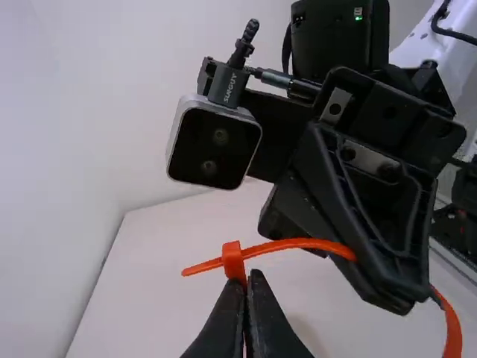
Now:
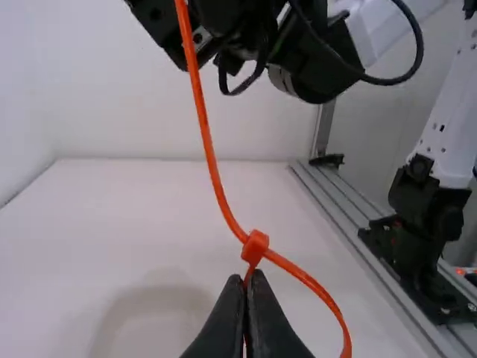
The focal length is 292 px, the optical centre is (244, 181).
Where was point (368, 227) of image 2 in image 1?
[433, 220]
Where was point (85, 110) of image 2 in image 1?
[136, 167]
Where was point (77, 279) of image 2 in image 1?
[186, 327]
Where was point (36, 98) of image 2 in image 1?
[96, 170]
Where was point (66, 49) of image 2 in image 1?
[110, 120]
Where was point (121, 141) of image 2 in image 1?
[172, 184]
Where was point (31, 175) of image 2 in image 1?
[110, 237]
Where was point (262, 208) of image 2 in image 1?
hidden
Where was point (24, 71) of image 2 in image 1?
[83, 151]
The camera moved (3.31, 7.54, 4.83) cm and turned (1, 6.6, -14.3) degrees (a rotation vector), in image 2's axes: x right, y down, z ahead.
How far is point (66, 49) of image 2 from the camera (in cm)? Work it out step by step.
In image 1: (110, 120)
Lens distortion: small
With the camera's turn undone = (110, 120) rotated by (-1, -6.6, 14.3) degrees = (88, 85)
Disparity in y = 85 - 49 = 36 px
Pixels from centre = 85 - 181 = -96 px
Depth = (focal length × move down - pixels from centre × move ahead) / disparity = (292 × 7.54 - (-96) × 4.83) / 36 = (2201.68 - (-463.68)) / 36 = 2665.36 / 36 = 74.0 cm
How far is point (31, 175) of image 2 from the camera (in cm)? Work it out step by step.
In image 1: (110, 237)
Lens distortion: small
With the camera's turn undone = (110, 237) rotated by (-1, -6.6, 14.3) degrees = (55, 204)
Disparity in y = 204 - 175 = 29 px
Pixels from centre = 204 - 181 = 23 px
Depth = (focal length × move down - pixels from centre × move ahead) / disparity = (292 × 7.54 - 23 × 4.83) / 29 = (2201.68 - 111.09) / 29 = 2090.59 / 29 = 72.1 cm
